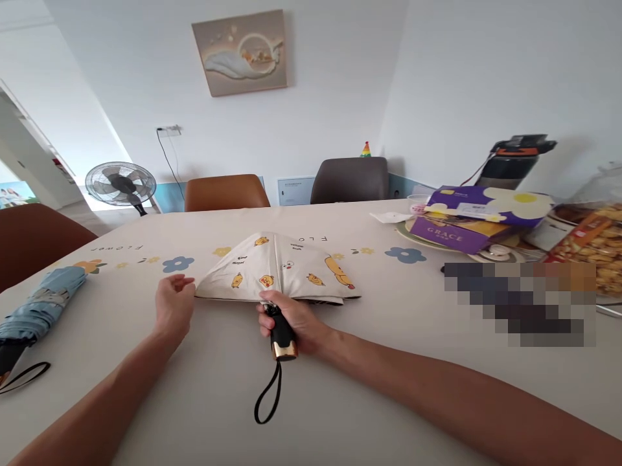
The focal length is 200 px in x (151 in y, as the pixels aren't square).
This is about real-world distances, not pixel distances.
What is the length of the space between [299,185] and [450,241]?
143.3cm

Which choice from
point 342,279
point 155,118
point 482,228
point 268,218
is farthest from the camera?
point 155,118

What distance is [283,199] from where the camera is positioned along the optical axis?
73.88 inches

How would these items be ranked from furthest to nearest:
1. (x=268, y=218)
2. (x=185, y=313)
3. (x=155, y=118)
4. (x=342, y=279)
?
(x=155, y=118) → (x=268, y=218) → (x=342, y=279) → (x=185, y=313)

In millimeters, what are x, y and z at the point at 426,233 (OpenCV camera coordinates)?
(259, 1, 536)

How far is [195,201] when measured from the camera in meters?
0.94

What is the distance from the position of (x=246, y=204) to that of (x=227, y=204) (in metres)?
0.10

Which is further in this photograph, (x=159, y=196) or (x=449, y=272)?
(x=159, y=196)

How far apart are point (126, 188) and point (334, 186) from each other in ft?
4.88

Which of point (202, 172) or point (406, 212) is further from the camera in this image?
point (202, 172)

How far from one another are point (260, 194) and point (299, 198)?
890mm

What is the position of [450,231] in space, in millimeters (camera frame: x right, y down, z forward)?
(285, -3, 498)

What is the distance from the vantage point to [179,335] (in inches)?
9.60

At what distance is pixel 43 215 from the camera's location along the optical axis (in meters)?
0.57

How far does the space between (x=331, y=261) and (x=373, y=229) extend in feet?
0.86

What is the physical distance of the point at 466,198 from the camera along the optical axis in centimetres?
50.5

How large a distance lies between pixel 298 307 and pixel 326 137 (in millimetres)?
1532

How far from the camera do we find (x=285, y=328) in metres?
0.26

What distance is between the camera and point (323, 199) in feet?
4.54

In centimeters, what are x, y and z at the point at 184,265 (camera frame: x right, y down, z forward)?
(-31.4, 10.7, 44.7)

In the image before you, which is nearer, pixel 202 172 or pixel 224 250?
pixel 224 250

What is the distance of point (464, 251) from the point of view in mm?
501

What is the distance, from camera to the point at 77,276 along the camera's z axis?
35.2cm
